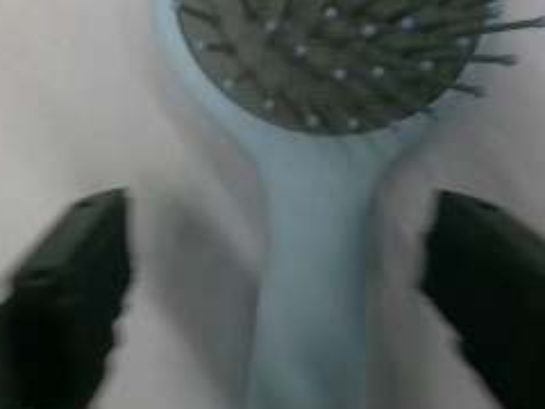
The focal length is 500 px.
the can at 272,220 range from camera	not visible
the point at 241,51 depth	0.093m
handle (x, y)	314,301
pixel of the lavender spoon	no lavender spoon in this image
